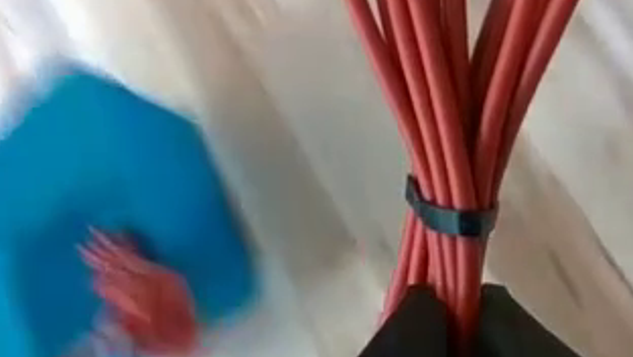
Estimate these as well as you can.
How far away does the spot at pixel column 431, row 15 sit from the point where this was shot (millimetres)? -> 92 millimetres.
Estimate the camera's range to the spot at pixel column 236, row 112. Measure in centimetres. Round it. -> 34 centimetres.
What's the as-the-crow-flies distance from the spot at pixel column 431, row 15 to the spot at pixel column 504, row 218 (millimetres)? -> 182 millimetres.
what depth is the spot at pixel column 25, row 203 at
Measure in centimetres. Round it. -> 38 centimetres.
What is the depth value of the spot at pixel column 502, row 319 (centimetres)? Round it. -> 9 centimetres.
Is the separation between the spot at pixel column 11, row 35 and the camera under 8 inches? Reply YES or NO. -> NO.
